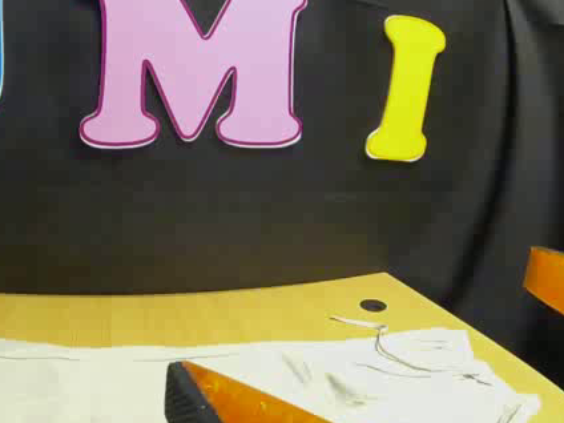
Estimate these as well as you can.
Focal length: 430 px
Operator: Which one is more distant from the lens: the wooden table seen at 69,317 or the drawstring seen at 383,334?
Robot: the drawstring
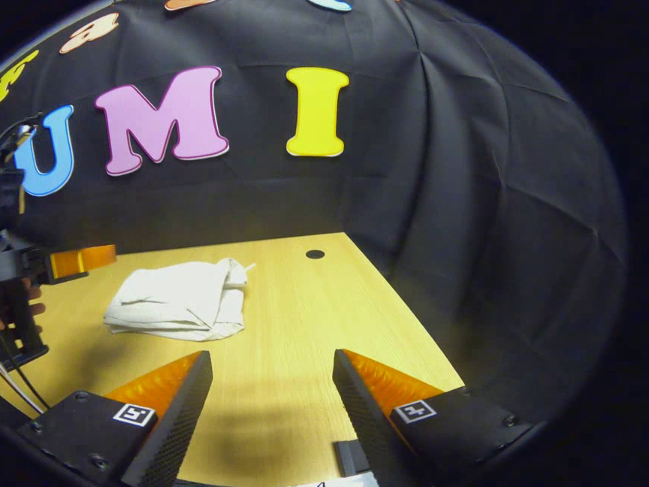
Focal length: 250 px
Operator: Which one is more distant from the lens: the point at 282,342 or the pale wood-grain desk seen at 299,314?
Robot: the pale wood-grain desk seen at 299,314
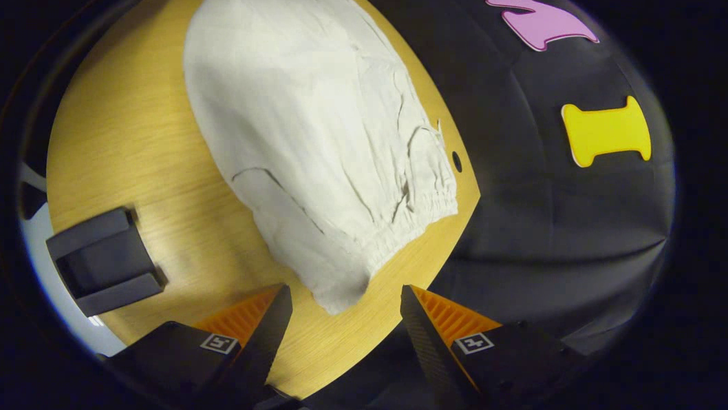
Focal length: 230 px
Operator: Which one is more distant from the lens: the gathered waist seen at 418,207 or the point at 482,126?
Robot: the point at 482,126
